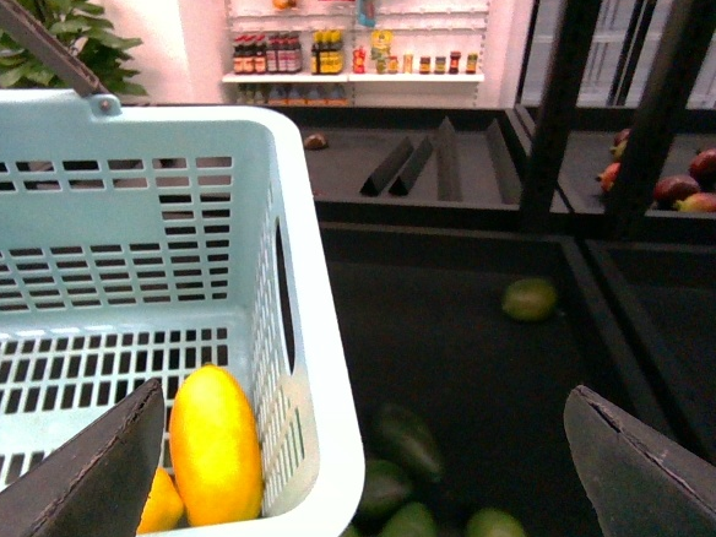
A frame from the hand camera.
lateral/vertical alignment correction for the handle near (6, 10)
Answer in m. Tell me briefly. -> I'd say 0.173 metres to the left and 0.070 metres up.
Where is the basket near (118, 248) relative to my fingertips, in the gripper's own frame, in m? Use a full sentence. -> Go 0.170 metres to the left, 0.092 metres down and 0.271 metres forward.
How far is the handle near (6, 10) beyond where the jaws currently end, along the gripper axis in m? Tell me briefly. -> 0.213 metres from the fingertips.
